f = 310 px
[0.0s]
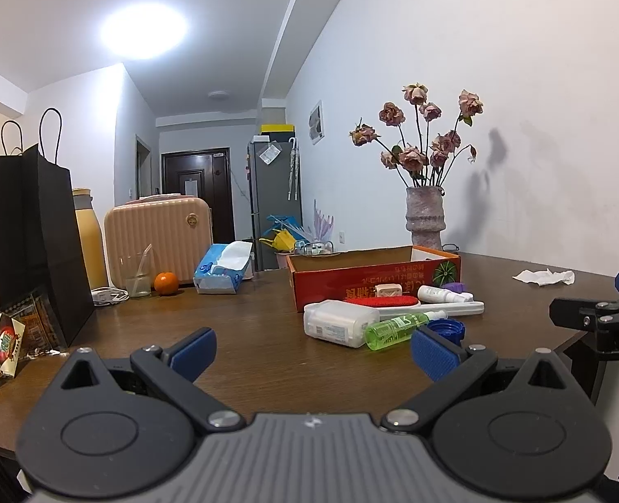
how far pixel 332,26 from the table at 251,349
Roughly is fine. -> 2.5 m
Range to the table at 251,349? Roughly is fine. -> 0.4 m
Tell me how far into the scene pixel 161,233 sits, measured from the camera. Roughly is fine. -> 0.7 m
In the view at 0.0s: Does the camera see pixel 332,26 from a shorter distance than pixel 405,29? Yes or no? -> no
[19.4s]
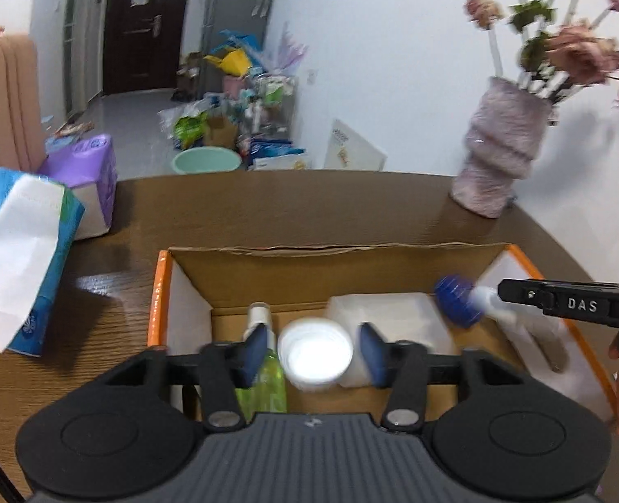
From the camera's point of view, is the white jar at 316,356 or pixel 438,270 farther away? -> pixel 438,270
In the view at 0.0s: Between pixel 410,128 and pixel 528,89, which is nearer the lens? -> pixel 528,89
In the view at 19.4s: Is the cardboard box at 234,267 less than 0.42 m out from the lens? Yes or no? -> yes
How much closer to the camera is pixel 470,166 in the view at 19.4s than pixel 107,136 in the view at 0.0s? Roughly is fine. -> 1.9 m
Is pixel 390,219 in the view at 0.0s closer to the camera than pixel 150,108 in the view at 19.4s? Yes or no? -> yes
